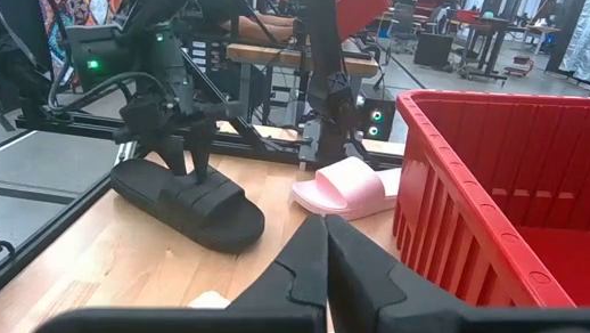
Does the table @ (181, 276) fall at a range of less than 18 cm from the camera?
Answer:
nope
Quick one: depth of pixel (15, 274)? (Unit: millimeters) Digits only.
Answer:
404
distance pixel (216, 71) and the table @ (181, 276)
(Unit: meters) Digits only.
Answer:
2.032
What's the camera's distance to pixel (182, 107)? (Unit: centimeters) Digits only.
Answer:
47.2
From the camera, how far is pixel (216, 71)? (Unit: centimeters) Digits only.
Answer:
229.5
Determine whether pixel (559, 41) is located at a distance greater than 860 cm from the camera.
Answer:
nope
